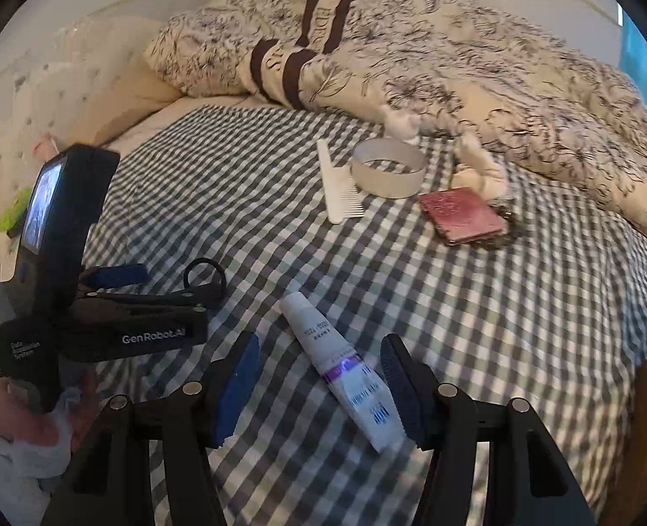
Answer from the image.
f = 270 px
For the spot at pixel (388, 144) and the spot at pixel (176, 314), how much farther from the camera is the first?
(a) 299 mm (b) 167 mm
(b) 167 mm
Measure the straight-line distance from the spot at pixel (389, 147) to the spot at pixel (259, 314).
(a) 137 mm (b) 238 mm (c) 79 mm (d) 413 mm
(b) 238 mm
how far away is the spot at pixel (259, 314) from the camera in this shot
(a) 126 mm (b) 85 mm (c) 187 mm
(c) 187 mm
